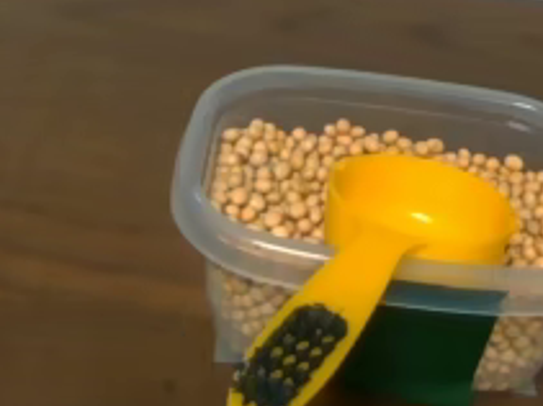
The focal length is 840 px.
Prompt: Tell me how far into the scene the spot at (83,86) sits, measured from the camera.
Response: 46.0 cm.

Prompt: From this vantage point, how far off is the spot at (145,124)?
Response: 43.6 cm.

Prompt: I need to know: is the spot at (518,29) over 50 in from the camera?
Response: No.

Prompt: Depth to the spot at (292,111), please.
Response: 34.5 cm.

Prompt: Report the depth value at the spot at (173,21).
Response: 52.6 cm.

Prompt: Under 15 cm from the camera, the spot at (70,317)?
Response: No.

